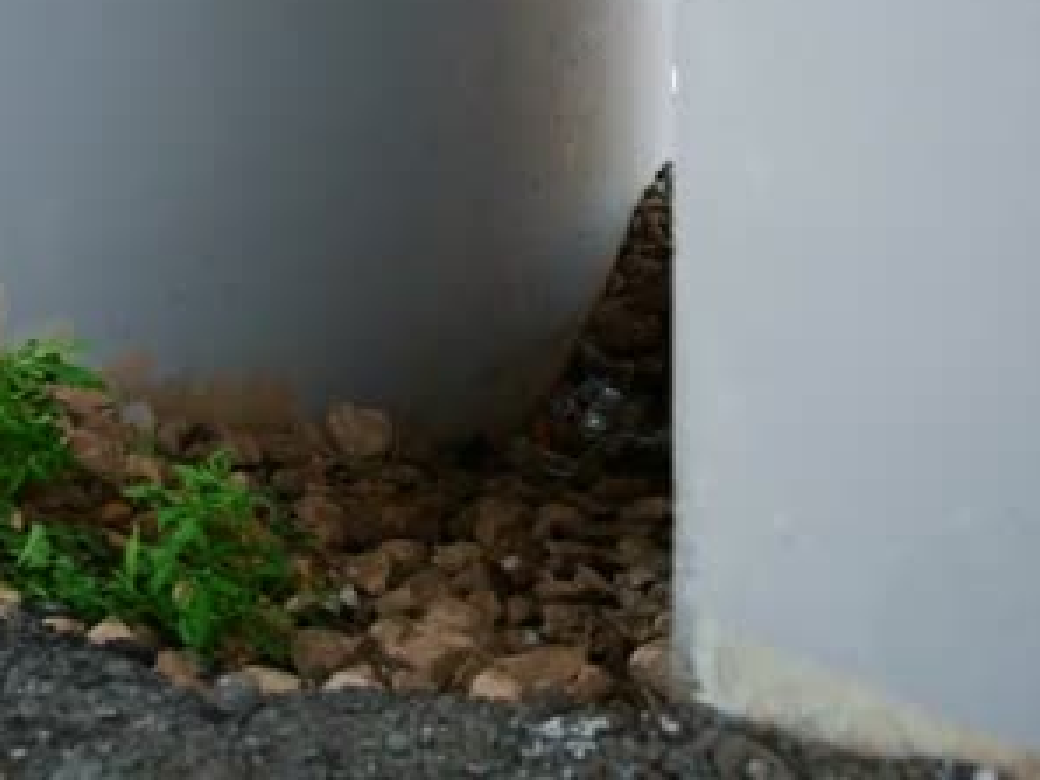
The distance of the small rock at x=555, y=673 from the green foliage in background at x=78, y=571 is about 18.6 centimeters.
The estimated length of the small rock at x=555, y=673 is 4.5 centimeters.
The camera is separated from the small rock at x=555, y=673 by 56.0 centimeters.
